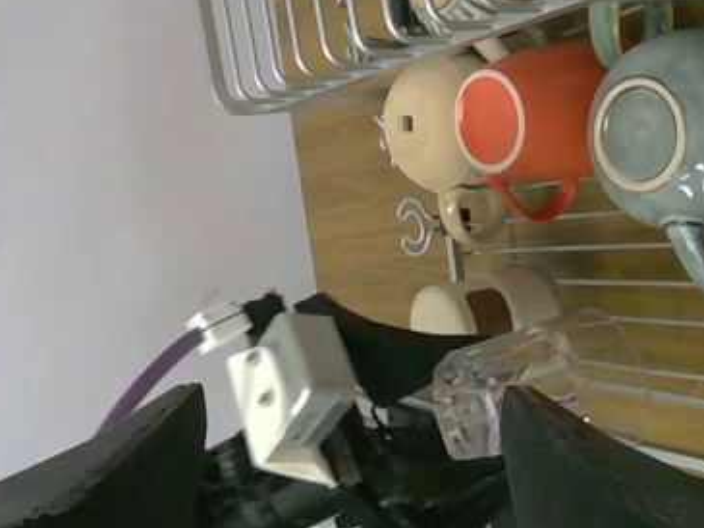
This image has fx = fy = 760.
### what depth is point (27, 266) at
83.3 centimetres

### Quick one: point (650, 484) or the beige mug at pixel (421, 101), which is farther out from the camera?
the beige mug at pixel (421, 101)

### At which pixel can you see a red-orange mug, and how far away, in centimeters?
(531, 110), 38.8 centimetres

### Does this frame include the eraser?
no

